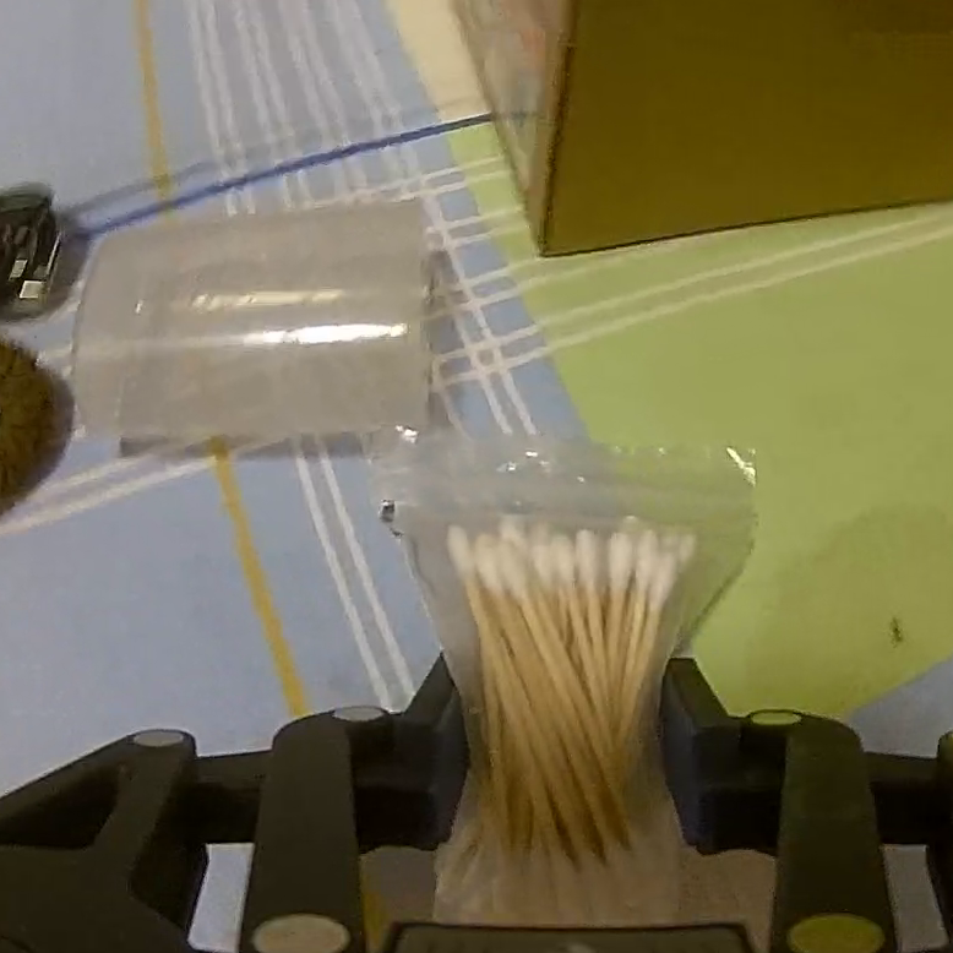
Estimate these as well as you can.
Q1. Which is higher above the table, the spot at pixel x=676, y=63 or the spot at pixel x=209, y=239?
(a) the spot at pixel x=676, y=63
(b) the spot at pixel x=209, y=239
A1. (a) the spot at pixel x=676, y=63

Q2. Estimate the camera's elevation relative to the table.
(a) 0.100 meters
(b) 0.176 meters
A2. (b) 0.176 meters

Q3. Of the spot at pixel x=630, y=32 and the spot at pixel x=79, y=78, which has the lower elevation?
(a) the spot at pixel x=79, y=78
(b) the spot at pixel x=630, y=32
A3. (a) the spot at pixel x=79, y=78

